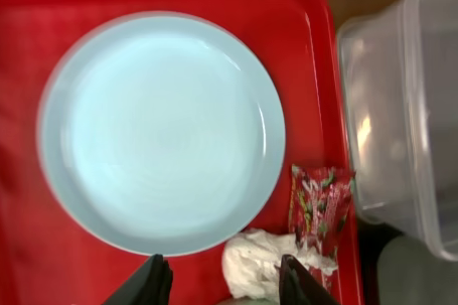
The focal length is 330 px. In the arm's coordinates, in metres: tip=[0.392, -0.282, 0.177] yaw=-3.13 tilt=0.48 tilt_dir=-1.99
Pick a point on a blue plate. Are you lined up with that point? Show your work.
Blue plate: at (162, 130)
Where the gripper would land: (177, 190)
Gap right in the picture ~ -0.011 m
Gap up in the picture ~ 0.050 m
Picture right, in the arm's axes = (cos(yaw), sin(yaw)) = (cos(-3.13), sin(-3.13)) = (-1.000, -0.012)
Picture up, in the arm's axes = (-sin(yaw), cos(yaw)) = (0.012, -1.000)
Move = gap right * picture right + gap up * picture up = -0.011 * (-1.000, -0.012) + 0.050 * (0.012, -1.000) = (0.012, -0.050) m
New position = tip + move = (0.392, -0.282) + (0.012, -0.050) = (0.404, -0.332) m
Distance to move = sqrt(0.012**2 + (-0.050)**2) = 0.051 m
Lined up (within 0.02 m)? 0.051 >= 0.02, so no
